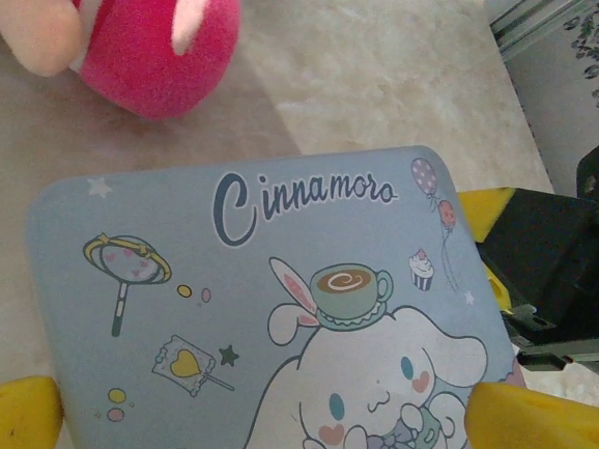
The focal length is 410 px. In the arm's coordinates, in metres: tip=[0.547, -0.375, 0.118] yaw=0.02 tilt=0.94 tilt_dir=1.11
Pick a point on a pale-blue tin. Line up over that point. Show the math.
Pale-blue tin: at (248, 312)
Going straight down, the gripper lands at: (226, 400)
Offset right in the picture ≈ 0.005 m
Offset up in the picture ≈ 0.024 m
Picture right, in the arm's axes = (cos(yaw), sin(yaw)) = (cos(0.02), sin(0.02)) = (1.000, 0.020)
Picture up, in the arm's axes = (-sin(yaw), cos(yaw)) = (-0.020, 1.000)
Move = offset right * picture right + offset up * picture up = 0.005 * (1.000, 0.020) + 0.024 * (-0.020, 1.000) = (0.005, 0.024) m
Goal = tip + move = (0.547, -0.375) + (0.005, 0.024) = (0.552, -0.351) m
Distance to move = sqrt(0.005^2 + 0.024^2) = 0.025 m
Already lined up (within 0.02 m)? 0.025 >= 0.02, so no
